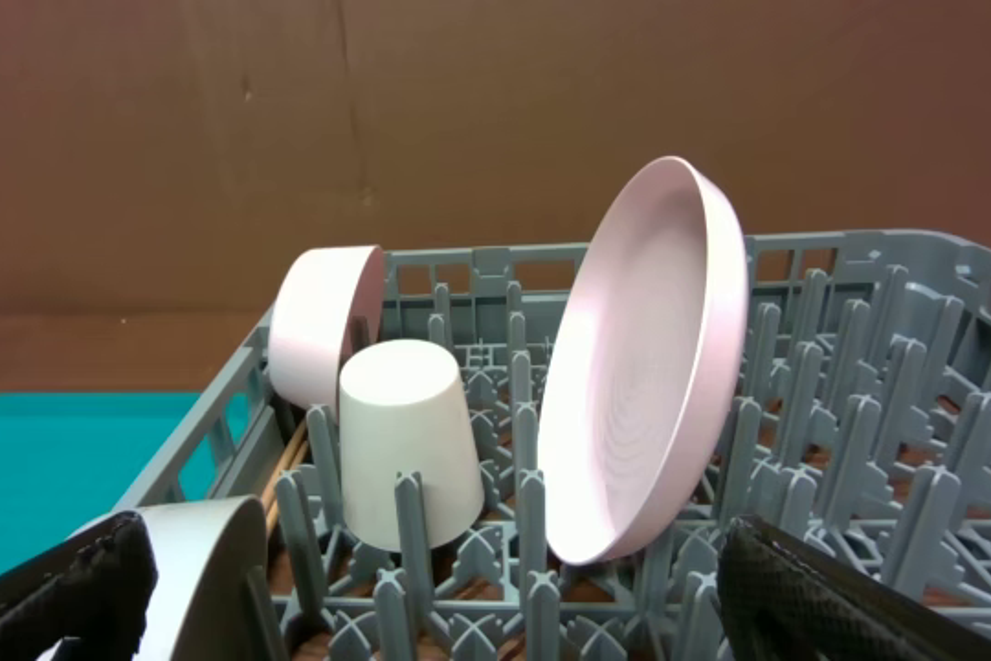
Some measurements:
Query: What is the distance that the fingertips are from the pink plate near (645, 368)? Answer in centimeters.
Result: 22.1
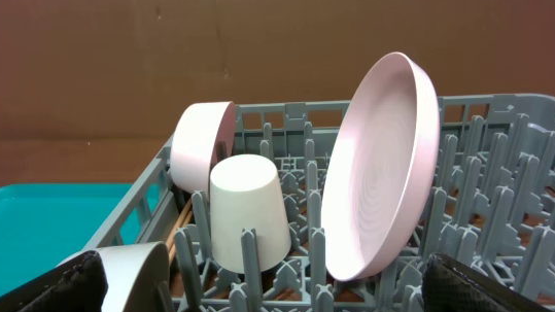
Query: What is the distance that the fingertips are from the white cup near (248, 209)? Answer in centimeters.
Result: 17.2
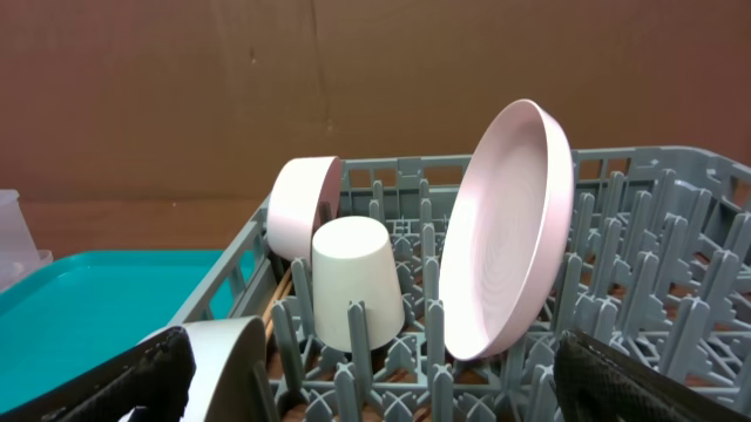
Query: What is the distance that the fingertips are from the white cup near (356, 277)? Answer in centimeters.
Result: 17.1
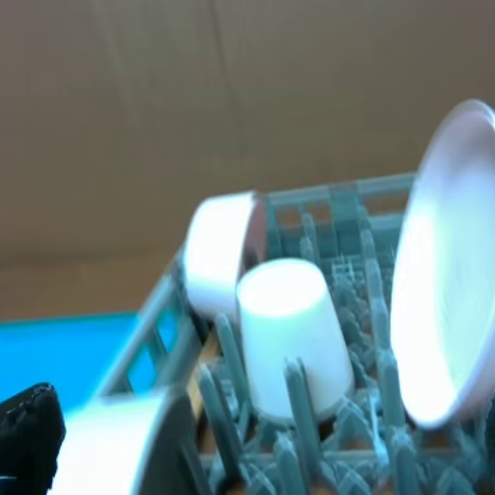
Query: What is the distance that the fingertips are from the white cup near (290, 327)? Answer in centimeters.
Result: 17.2
